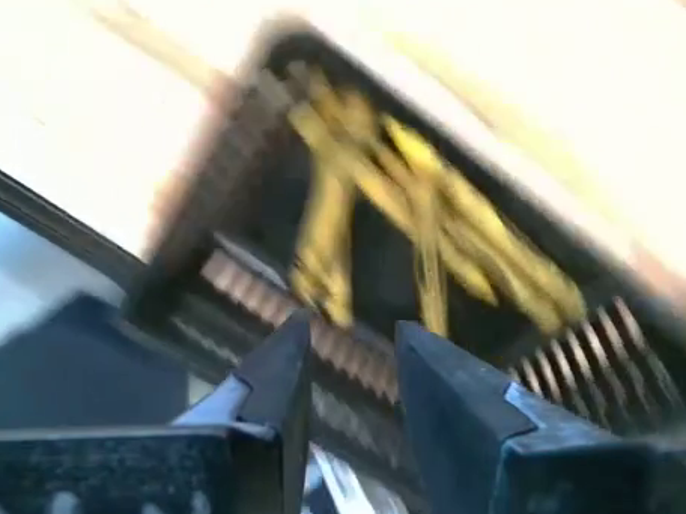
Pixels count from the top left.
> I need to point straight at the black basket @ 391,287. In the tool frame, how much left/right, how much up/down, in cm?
Right by 1.8 cm, down by 2.4 cm.
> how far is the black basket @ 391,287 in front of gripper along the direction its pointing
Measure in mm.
Approximately 81 mm.
